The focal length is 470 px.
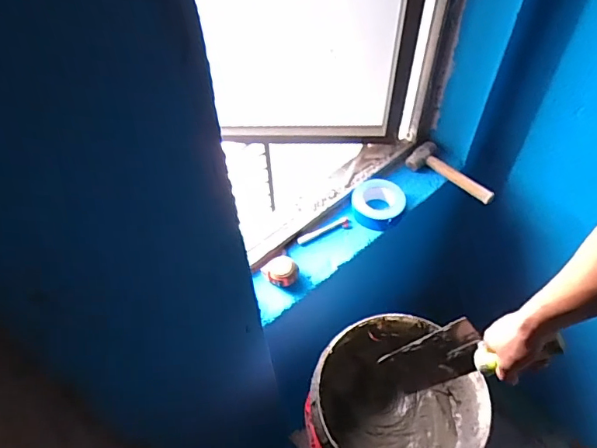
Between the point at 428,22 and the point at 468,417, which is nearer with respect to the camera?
the point at 468,417

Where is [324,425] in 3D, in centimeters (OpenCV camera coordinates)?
(4.5, 34.6, 79.2)

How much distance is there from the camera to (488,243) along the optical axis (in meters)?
1.196

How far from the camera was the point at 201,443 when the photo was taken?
1.017 meters

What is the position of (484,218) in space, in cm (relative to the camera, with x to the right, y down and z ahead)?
(48.4, -1.4, 118.8)

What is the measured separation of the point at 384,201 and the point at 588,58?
556mm

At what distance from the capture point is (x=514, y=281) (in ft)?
3.926

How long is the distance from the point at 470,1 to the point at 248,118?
0.623 metres

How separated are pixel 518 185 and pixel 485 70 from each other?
0.308 metres

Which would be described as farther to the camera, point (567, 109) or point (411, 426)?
point (567, 109)

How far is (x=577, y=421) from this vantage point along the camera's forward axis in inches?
60.56

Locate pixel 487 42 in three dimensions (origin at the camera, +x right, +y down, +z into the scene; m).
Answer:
(0.460, -0.442, 1.117)

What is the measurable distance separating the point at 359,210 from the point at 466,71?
44.9 centimetres

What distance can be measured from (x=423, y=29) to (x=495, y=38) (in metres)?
0.176

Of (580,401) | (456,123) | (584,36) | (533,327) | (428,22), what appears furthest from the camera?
(580,401)

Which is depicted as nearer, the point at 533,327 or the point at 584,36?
the point at 533,327

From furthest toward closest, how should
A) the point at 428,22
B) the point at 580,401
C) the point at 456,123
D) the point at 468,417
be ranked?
the point at 580,401, the point at 456,123, the point at 428,22, the point at 468,417

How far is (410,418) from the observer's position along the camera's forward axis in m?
0.917

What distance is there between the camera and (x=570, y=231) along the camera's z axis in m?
1.180

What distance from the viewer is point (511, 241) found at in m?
1.193

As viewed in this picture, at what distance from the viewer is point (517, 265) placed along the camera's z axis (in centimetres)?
119.6

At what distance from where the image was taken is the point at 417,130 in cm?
131.1

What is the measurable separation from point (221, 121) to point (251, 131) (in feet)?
0.280
